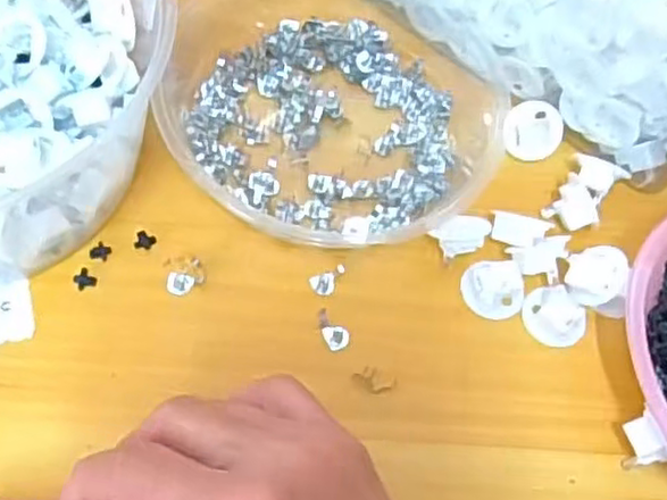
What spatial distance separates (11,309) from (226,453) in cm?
18.9

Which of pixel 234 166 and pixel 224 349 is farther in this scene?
pixel 234 166

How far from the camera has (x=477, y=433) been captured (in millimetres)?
366

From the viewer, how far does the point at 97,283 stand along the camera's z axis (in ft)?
1.234

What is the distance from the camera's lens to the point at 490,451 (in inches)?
14.31

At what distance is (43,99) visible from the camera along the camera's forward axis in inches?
14.76

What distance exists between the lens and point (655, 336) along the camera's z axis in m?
0.381

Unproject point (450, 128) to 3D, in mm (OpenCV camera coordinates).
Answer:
(67, -70, 443)

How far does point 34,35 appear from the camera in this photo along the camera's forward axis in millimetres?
371

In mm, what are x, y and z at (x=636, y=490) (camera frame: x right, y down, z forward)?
(144, 114, 365)

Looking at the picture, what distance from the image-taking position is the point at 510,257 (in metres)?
0.408

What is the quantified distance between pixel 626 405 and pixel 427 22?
0.808 feet

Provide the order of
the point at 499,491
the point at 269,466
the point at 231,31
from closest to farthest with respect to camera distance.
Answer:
1. the point at 269,466
2. the point at 499,491
3. the point at 231,31

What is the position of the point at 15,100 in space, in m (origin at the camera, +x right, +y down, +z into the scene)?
(-0.155, -0.073, 0.369)

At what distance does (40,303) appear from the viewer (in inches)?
14.41

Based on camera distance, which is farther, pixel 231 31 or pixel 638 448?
pixel 231 31

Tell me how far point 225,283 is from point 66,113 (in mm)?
116

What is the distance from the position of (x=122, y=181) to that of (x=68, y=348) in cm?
8.8

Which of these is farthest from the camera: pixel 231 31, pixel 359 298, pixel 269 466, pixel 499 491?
pixel 231 31

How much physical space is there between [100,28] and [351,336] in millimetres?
205

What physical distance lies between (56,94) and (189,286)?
0.382ft

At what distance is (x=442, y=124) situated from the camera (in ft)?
1.460

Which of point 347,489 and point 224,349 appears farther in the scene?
point 224,349
